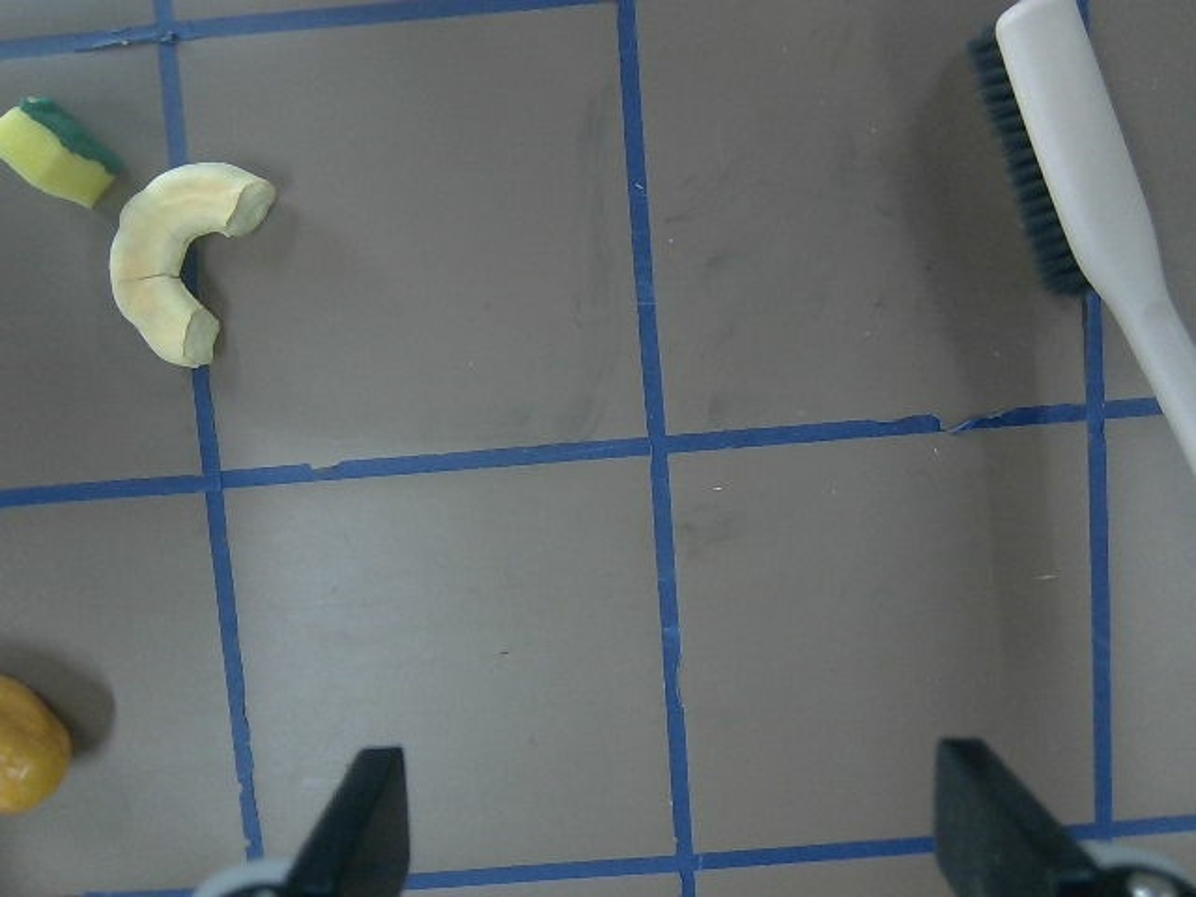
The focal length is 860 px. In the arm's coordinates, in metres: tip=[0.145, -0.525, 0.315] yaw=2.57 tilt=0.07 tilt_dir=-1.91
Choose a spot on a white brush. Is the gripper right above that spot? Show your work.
White brush: at (1103, 208)
Going straight down, the gripper lands at: (635, 538)
Gap right in the picture ≈ 0.223 m
Gap up in the picture ≈ 0.164 m
Picture right, in the arm's axes = (cos(yaw), sin(yaw)) = (cos(2.57), sin(2.57)) = (-0.841, 0.541)
Picture up, in the arm's axes = (-sin(yaw), cos(yaw)) = (-0.541, -0.841)
Move = gap right × picture right + gap up × picture up = 0.223 × (-0.841, 0.541) + 0.164 × (-0.541, -0.841) = (-0.276, -0.017) m
New position = tip + move = (0.145, -0.525) + (-0.276, -0.017) = (-0.131, -0.542) m
Length of the move = √((-0.276)² + (-0.017)²) = 0.277 m
Lined up (within 0.02 m)? 0.277 ≥ 0.02, so no
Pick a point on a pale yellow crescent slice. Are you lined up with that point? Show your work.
Pale yellow crescent slice: at (174, 262)
Going straight down, the gripper lands at: (635, 538)
Gap right in the picture ≈ -0.238 m
Gap up in the picture ≈ 0.150 m
Picture right, in the arm's axes = (cos(yaw), sin(yaw)) = (cos(2.57), sin(2.57)) = (-0.841, 0.541)
Picture up, in the arm's axes = (-sin(yaw), cos(yaw)) = (-0.541, -0.841)
Move = gap right × picture right + gap up × picture up = -0.238 × (-0.841, 0.541) + 0.150 × (-0.541, -0.841) = (0.119, -0.255) m
New position = tip + move = (0.145, -0.525) + (0.119, -0.255) = (0.264, -0.780) m
Length of the move = √(0.119² + (-0.255)²) = 0.281 m
Lined up (within 0.02 m)? 0.281 ≥ 0.02, so no
